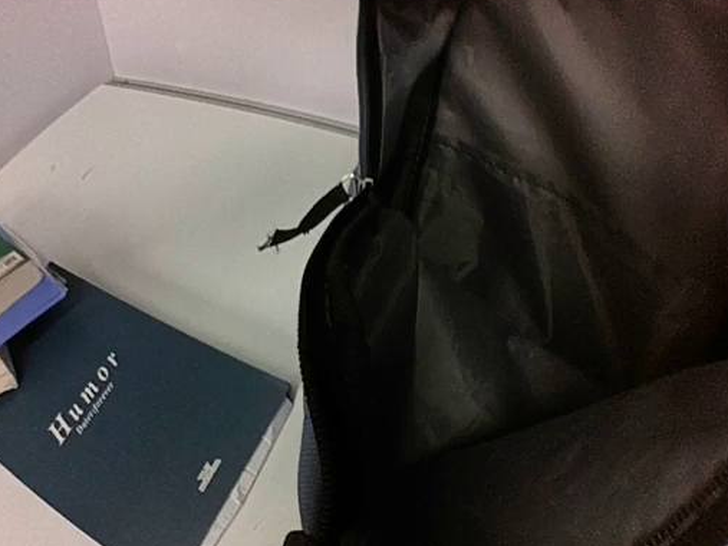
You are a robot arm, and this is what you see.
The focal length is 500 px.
Q1. Report the depth value at the point at (424,17). [millimeters] Reply in plain English.
A1. The distance from the camera to the point at (424,17) comes out to 221 mm.

Q2. Report the depth value at the point at (26,470). [millimeters] Reply in plain English.
A2. The distance from the camera to the point at (26,470) comes out to 286 mm.

Q3. Report the depth value at the dark blue book titled Humor at (115,430). [millimeters] Reply in plain English.
A3. The distance from the camera to the dark blue book titled Humor at (115,430) comes out to 317 mm.

Q4. Report the depth value at the point at (160,260). [millimeters] Reply in plain English.
A4. The distance from the camera to the point at (160,260) comes out to 466 mm.

Q5. Report the depth value at the point at (603,42). [millimeters] Reply in plain English.
A5. The distance from the camera to the point at (603,42) comes out to 224 mm.

Q6. Report the depth value at the point at (270,417). [millimeters] Reply in plain English.
A6. The distance from the camera to the point at (270,417) comes out to 340 mm.

Q7. What's the z-distance of the point at (128,354) from the camera? [millimeters] Reply in plain English.
A7. The point at (128,354) sits 357 mm from the camera.

